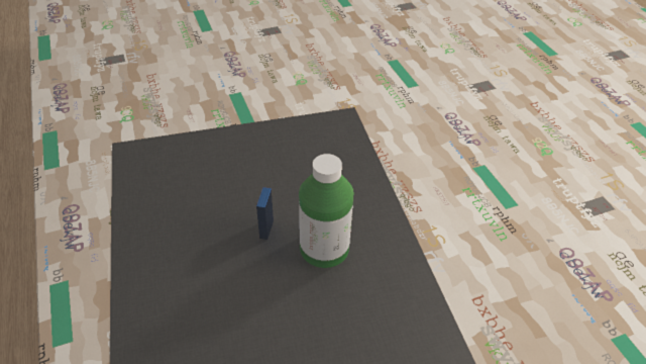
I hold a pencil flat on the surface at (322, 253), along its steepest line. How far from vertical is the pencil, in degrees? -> 0
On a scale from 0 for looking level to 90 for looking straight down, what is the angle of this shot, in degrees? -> 46
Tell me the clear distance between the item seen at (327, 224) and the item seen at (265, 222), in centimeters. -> 4.0
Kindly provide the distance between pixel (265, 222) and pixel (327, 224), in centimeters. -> 9.4
